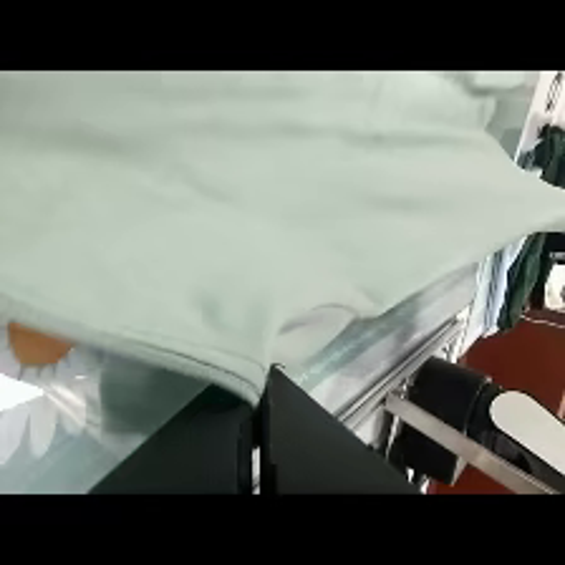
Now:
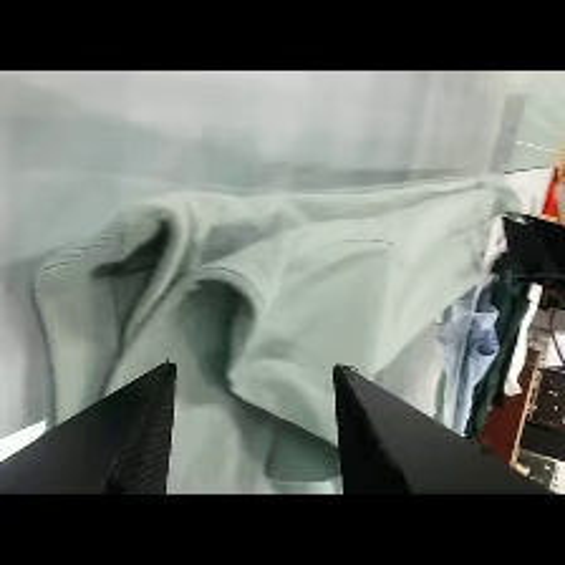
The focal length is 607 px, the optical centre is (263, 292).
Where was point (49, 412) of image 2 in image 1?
out of view
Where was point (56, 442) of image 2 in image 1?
on the gripper
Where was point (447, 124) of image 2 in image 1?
out of view
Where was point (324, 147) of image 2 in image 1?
out of view
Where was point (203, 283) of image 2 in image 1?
out of view
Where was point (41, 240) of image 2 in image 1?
out of view
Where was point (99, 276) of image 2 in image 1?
out of view
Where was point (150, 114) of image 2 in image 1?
out of view
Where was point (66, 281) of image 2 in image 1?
out of view
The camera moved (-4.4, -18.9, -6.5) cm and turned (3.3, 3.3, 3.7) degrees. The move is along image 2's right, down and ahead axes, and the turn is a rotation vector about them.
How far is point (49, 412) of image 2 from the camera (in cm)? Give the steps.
In image 1: out of view, so can't triangulate
Estimated depth ≈ 18.5 cm
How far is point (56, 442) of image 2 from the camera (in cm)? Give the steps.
In image 1: it moves with the camera, so can't triangulate
Estimated depth ≈ 8.1 cm
